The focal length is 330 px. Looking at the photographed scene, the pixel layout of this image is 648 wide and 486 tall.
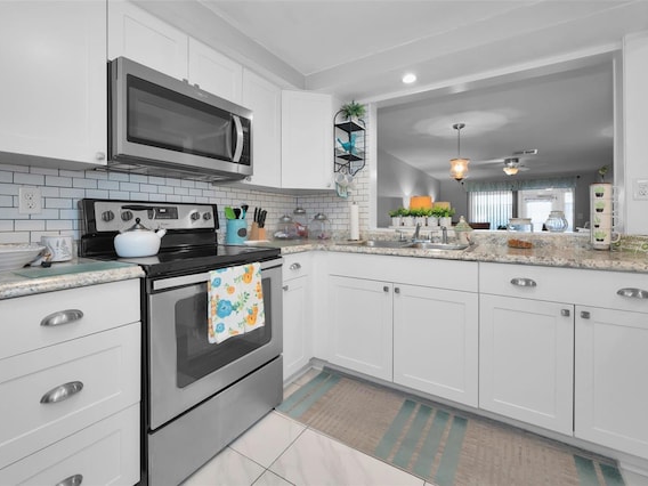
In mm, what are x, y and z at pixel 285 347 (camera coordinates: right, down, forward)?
(-242, 660, 2081)

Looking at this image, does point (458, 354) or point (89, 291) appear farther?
point (458, 354)

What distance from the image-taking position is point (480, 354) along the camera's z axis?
175 centimetres

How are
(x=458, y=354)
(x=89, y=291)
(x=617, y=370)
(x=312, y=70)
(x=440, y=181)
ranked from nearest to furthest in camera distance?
(x=89, y=291) → (x=617, y=370) → (x=458, y=354) → (x=312, y=70) → (x=440, y=181)

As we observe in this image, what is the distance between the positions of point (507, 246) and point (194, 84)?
2.23m

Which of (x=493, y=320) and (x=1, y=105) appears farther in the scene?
(x=493, y=320)

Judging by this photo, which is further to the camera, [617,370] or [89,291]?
[617,370]

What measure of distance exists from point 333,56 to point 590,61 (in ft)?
5.49

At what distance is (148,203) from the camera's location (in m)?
1.88

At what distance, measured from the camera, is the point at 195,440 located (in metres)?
1.41

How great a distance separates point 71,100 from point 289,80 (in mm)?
1618

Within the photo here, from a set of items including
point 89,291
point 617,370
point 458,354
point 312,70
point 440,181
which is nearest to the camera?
point 89,291

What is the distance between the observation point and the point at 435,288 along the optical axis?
1878mm

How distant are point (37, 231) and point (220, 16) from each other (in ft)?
5.22

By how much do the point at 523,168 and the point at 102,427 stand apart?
30.6ft

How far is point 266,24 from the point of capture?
2.12m

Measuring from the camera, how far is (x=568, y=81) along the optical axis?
10.6ft

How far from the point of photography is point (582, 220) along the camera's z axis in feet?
30.2

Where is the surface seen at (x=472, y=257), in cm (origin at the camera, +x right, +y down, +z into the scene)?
(79, 8, 175)

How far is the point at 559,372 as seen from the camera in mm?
1565

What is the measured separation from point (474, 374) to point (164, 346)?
1.54 meters

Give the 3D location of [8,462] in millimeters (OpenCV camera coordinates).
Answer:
(-909, 633, 941)

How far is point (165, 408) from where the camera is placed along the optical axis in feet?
4.23
